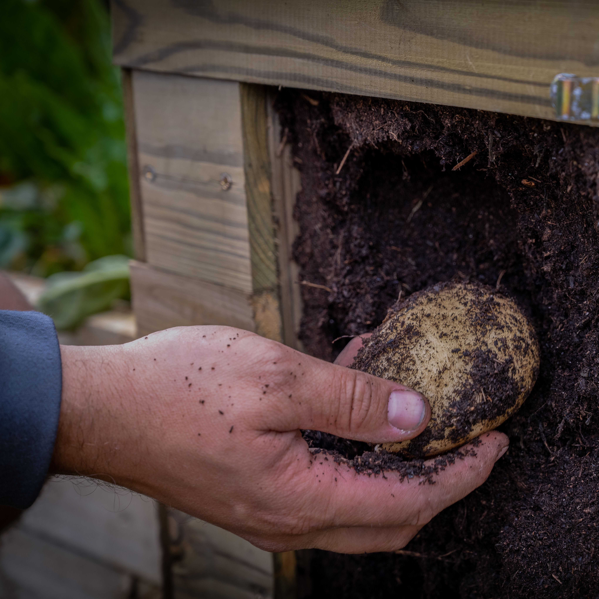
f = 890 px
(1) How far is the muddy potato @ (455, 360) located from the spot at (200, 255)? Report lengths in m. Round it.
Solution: 0.19 m
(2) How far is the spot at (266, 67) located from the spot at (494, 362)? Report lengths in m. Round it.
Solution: 0.19 m
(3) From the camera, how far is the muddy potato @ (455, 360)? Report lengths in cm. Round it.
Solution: 42 cm
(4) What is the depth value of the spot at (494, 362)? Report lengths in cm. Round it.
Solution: 42 cm
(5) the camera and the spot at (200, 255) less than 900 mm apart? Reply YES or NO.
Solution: YES
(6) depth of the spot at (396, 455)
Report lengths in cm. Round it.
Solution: 43 cm
